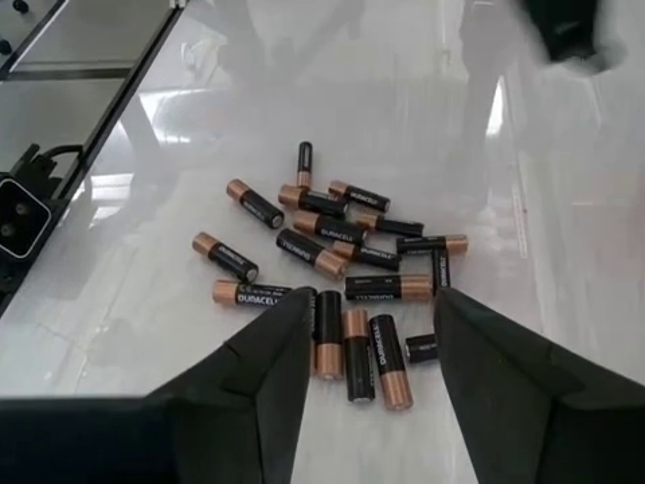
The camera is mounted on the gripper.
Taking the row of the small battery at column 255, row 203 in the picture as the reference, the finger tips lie below it.
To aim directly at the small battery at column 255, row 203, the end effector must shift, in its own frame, down.
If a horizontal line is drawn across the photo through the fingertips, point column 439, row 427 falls below it.
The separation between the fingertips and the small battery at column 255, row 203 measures 201 mm.
